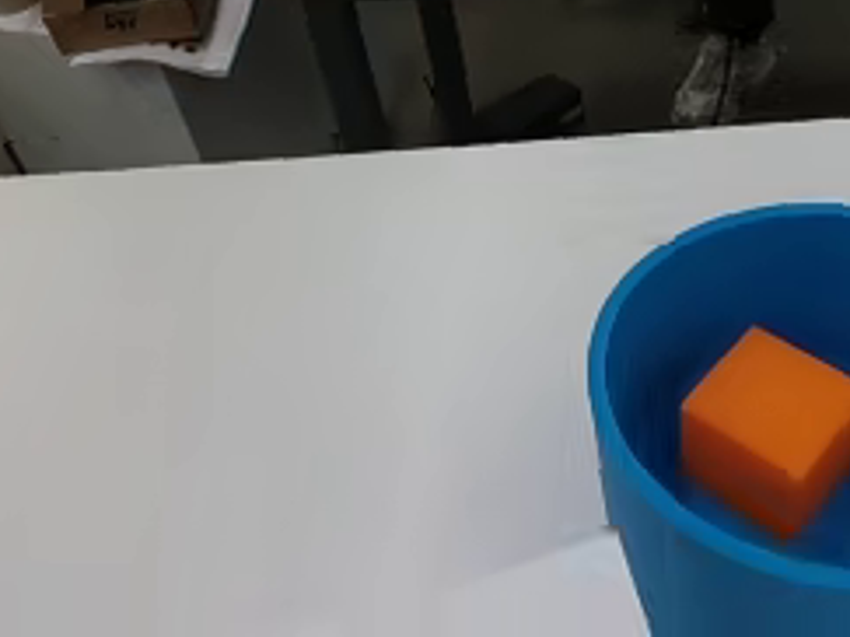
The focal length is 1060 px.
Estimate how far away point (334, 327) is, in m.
0.551
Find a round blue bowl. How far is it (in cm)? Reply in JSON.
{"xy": [645, 376], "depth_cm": 43.6}
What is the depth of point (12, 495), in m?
0.506
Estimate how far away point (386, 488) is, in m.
0.475
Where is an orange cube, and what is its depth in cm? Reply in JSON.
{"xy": [774, 425], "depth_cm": 40.6}
